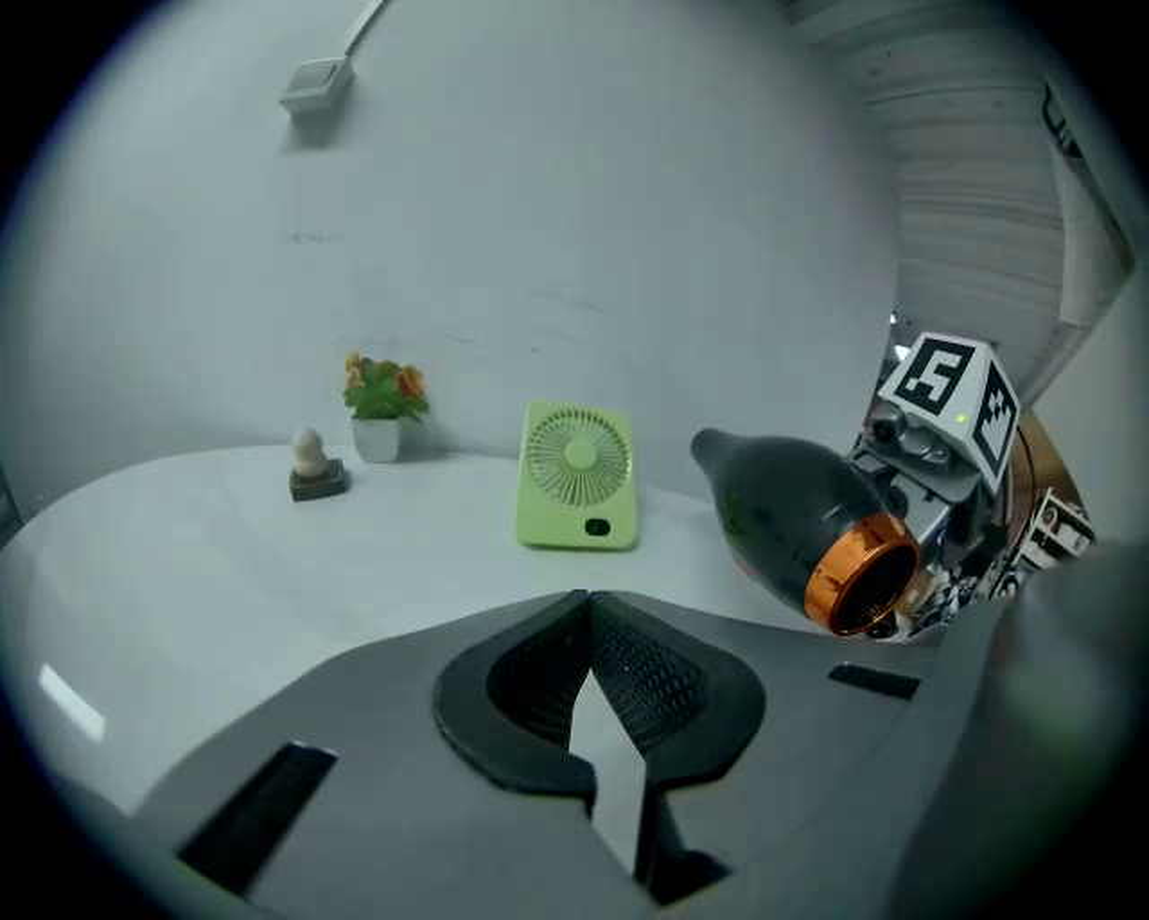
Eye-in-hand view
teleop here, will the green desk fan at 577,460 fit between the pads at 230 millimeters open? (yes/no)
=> yes
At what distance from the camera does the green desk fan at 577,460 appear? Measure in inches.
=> 11.2 inches
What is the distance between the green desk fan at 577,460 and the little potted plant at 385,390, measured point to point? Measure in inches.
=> 9.9 inches
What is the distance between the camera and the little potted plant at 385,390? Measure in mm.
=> 286 millimeters
